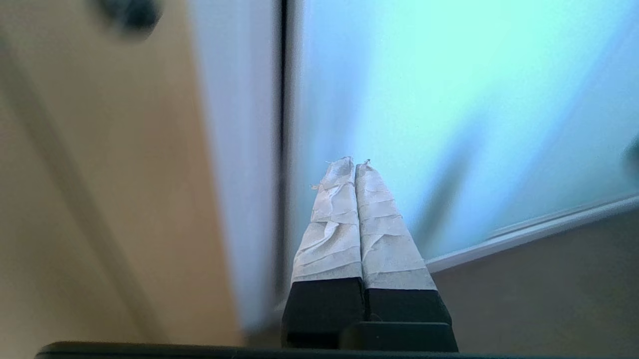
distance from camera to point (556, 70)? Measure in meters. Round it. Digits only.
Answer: 0.76
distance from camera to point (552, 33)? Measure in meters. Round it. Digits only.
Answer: 0.70
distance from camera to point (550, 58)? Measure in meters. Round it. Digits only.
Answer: 0.74
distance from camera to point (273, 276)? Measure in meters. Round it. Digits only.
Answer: 0.77
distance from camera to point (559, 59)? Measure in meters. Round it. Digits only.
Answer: 0.75
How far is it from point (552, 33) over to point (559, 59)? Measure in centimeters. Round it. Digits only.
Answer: 8
